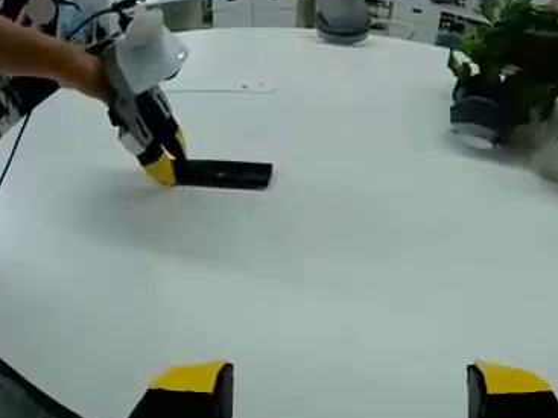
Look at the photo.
The image puts the surface at (534, 213) at a depth of 12.9 inches.
The nearer to the camera, of the surface at (111, 184) and the surface at (110, 371), is the surface at (110, 371).
The camera is separated from the surface at (131, 40) by 10.1 inches.
The distance from the camera to the surface at (450, 63) is 20.8 inches.
Of the surface at (136, 96) and the surface at (400, 143), the camera is farther from the surface at (400, 143).
The estimated distance from the surface at (136, 96) to the surface at (400, 143) is 14.3 inches.
The distance of the surface at (131, 40) from the surface at (450, 63) is about 22.3 inches.
